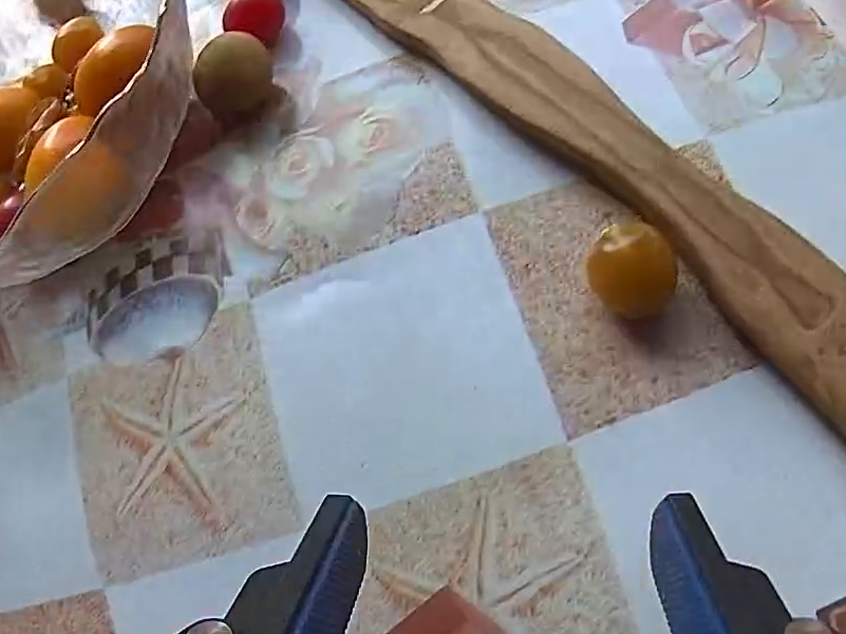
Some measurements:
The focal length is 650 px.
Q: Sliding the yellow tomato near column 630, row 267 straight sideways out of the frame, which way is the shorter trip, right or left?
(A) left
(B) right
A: B
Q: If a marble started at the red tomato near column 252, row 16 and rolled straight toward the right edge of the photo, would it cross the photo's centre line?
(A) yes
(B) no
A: A
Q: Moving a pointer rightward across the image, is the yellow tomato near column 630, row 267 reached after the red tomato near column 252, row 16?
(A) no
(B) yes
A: B
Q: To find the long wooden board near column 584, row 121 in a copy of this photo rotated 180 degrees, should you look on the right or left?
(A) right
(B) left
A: B
